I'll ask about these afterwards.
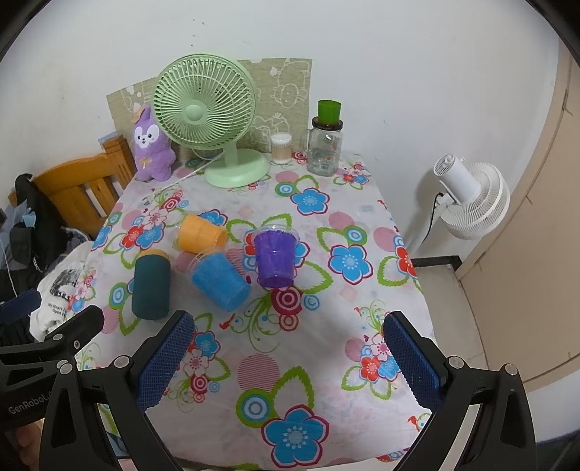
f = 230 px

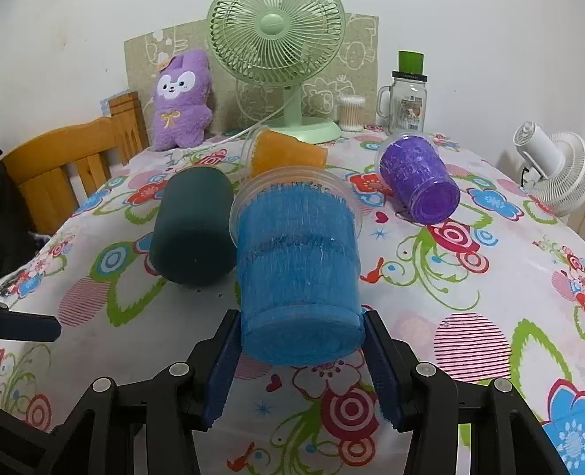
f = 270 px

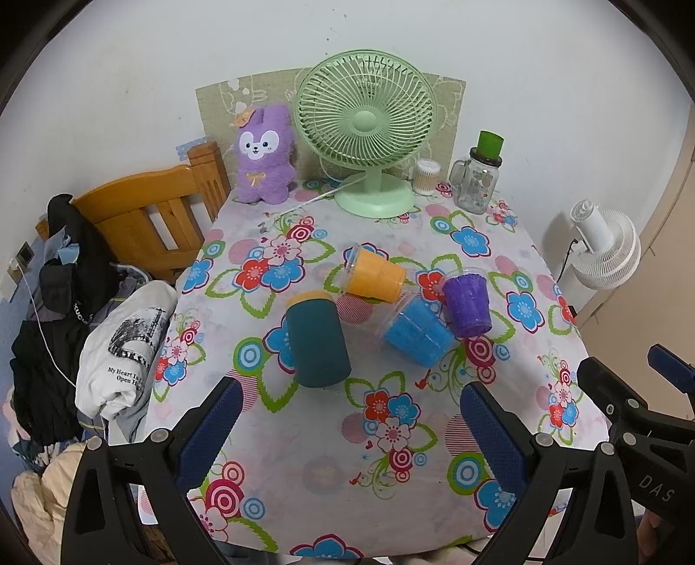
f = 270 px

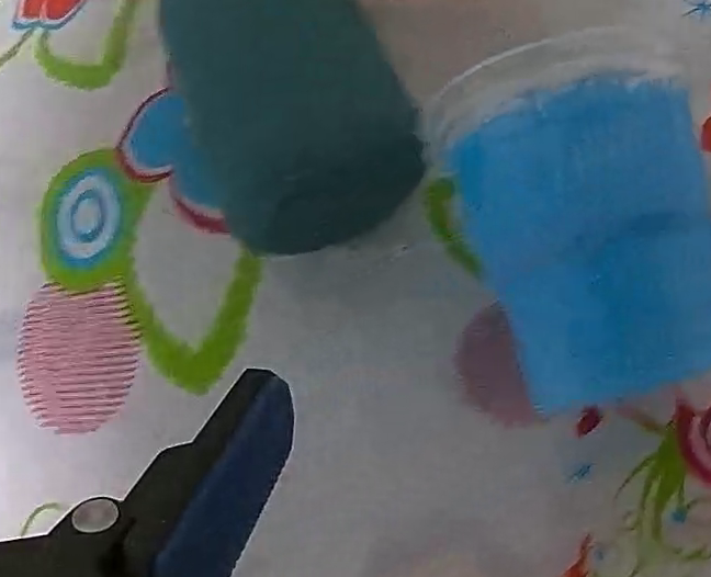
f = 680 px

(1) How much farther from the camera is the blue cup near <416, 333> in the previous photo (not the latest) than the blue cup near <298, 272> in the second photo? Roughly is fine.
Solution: 8 in.
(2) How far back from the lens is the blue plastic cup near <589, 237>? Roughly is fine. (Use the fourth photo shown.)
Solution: 5 in.
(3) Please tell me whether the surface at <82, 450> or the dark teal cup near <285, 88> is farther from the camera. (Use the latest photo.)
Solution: The surface at <82, 450>.
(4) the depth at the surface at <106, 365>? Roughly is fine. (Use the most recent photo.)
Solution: 9 in.
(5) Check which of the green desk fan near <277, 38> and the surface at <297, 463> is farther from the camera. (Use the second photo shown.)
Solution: The green desk fan near <277, 38>.
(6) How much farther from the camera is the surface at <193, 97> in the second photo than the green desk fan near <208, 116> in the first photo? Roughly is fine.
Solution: 4 in.
